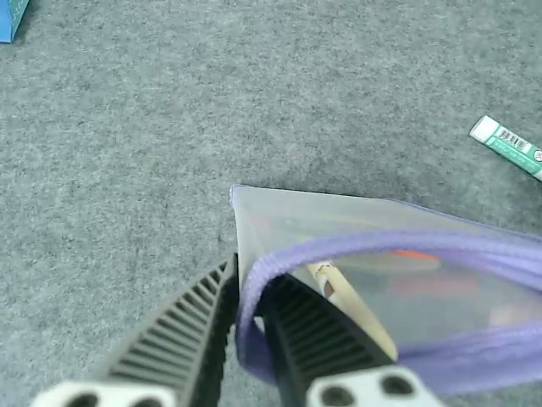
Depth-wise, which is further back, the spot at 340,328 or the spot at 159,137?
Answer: spot at 159,137
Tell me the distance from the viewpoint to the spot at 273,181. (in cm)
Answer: 31.5
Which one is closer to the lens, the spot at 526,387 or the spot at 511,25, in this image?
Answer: spot at 526,387
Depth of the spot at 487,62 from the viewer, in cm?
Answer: 35.9
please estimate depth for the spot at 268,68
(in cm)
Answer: 34.9
